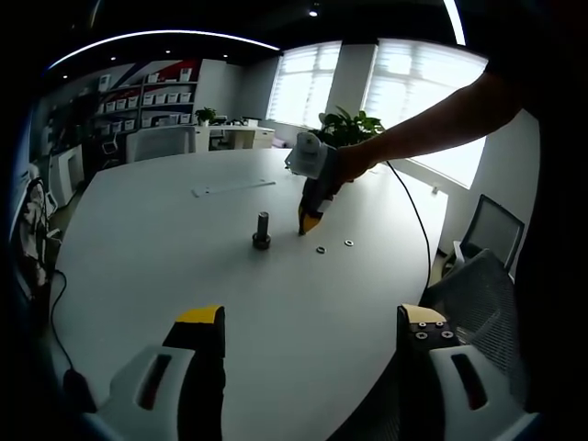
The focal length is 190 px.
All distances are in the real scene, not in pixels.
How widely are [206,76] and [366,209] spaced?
537.4 centimetres

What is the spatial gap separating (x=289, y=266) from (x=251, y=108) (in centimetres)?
506.8

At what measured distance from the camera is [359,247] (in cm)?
43.8

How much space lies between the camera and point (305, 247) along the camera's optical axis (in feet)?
1.303

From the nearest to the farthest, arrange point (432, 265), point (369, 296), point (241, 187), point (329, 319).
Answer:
point (329, 319) → point (369, 296) → point (432, 265) → point (241, 187)

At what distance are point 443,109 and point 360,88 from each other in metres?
2.702

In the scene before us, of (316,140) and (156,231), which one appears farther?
(156,231)

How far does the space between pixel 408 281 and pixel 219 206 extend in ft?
1.590

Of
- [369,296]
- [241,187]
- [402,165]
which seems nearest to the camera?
[369,296]

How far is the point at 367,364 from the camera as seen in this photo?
199 millimetres

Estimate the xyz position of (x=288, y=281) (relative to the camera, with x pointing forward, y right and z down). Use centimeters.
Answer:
(30.6, -2.9, 9.2)

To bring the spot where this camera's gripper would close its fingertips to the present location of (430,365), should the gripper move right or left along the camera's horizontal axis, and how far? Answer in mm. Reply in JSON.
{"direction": "right", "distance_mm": 43}

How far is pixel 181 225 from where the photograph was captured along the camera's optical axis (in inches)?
14.27

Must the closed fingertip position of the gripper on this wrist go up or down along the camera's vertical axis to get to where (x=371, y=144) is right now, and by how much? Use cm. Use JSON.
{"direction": "up", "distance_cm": 20.6}

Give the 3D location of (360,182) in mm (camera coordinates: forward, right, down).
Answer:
(985, 290, -223)

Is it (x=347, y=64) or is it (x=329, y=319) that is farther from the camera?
(x=347, y=64)

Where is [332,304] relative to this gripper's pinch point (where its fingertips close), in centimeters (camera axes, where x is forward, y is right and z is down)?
(16.7, 3.7, 6.5)

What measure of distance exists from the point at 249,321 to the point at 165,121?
4.797 meters

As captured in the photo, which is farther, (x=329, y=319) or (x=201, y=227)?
(x=201, y=227)

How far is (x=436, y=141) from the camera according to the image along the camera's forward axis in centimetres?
26.0

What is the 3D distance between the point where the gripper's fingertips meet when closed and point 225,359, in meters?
0.148

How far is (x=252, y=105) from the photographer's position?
4.145 meters

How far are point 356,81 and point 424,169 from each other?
1.620 meters

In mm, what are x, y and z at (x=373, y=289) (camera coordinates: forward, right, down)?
(326, 123, 119)

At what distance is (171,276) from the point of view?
248 mm

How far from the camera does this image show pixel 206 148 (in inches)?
90.14

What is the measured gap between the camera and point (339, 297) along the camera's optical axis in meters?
0.299
